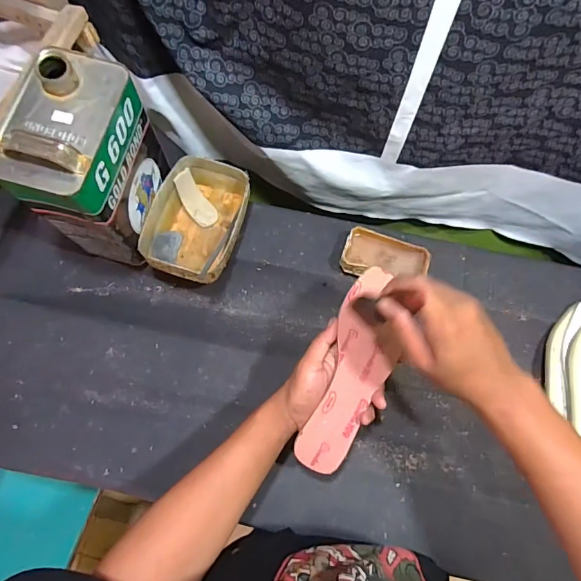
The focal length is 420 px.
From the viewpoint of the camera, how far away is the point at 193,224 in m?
0.668

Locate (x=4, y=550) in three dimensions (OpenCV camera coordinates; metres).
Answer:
(-0.532, 0.485, 0.777)

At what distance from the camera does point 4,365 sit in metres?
0.599

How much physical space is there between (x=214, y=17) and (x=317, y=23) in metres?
0.159

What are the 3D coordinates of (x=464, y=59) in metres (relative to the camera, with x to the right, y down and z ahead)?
(0.233, -0.309, 0.560)

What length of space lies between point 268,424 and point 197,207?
0.368 metres

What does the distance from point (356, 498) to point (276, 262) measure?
0.355 metres

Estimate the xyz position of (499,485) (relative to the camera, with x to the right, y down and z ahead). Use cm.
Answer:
(28.6, 26.7, 57.3)

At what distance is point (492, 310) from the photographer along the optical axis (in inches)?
25.55

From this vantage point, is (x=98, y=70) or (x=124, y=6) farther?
(x=124, y=6)

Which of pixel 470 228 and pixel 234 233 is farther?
pixel 470 228

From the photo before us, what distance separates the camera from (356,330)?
19.47 inches

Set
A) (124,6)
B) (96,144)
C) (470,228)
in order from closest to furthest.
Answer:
(96,144)
(124,6)
(470,228)

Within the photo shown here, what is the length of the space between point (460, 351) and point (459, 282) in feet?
1.094

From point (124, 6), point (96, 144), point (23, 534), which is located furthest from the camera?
point (23, 534)

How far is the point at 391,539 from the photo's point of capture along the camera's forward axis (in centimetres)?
54.2

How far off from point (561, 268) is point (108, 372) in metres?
0.724

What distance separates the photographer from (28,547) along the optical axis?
773 mm

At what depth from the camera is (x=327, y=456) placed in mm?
480

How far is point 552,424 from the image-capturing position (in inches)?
14.07

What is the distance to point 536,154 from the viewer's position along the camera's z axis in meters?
0.747

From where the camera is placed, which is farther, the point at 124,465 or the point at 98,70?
the point at 124,465

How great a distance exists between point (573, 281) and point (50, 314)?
82.0 cm
